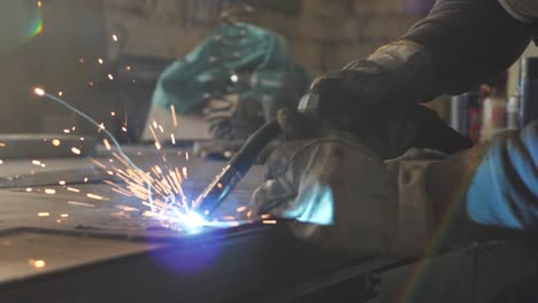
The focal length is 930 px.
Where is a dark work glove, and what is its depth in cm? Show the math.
Location: (377, 80)
Edges: (320, 98), (431, 64)
Apparent span = √((431 - 320)² + (98 - 64)²) = 116 px
Actual span ≈ 14.0 cm
Depth = focal length · actual span / apparent span = 930 · 14.0 / 116 = 112.2 cm
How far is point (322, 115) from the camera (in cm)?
105.9
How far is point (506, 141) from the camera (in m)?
0.940
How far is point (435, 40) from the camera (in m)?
1.227
